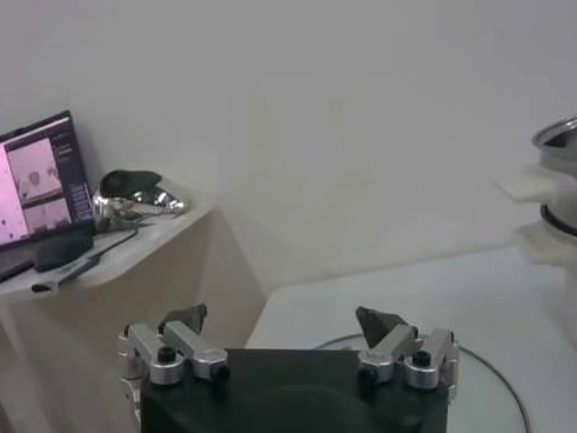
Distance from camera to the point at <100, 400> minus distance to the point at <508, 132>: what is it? Approx. 343 millimetres
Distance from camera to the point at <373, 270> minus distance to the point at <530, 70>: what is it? Approx. 129 millimetres
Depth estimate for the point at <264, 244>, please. Approx. 783 millimetres
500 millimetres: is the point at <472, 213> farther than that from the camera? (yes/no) Yes
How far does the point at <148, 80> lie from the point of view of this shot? Approx. 742 millimetres
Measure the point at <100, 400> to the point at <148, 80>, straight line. Approx. 825 millimetres
